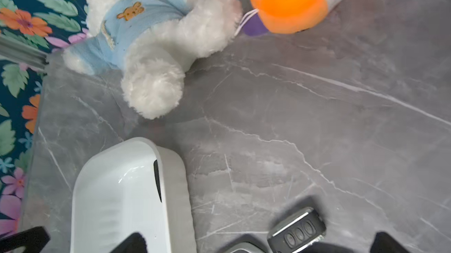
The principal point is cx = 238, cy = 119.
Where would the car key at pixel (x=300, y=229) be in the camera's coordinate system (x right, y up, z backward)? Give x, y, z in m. 0.058, -0.121, -0.260
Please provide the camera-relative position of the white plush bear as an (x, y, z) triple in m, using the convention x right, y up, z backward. -0.136, 0.105, -0.322
